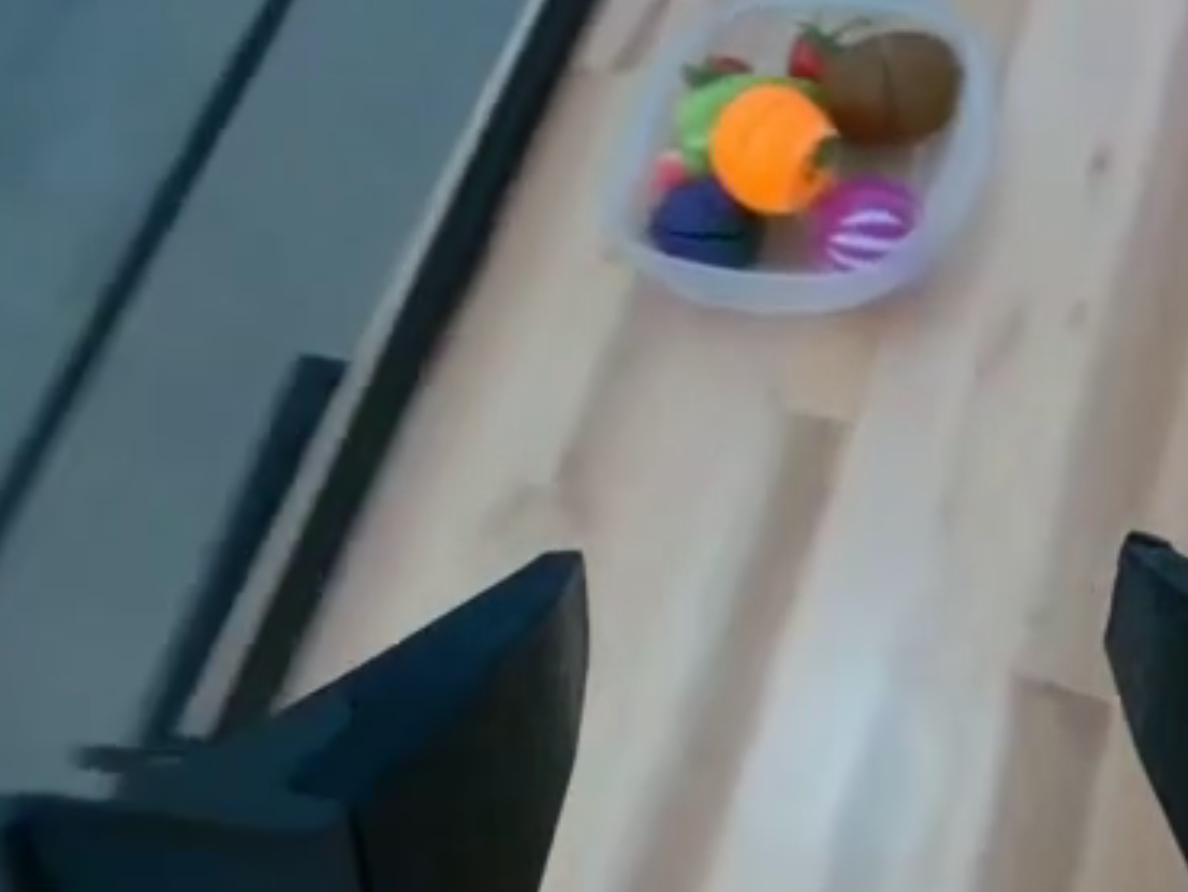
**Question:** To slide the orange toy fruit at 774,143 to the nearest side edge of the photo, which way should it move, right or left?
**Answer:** Right.

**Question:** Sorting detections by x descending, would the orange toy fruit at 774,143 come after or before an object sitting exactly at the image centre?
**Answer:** Before.

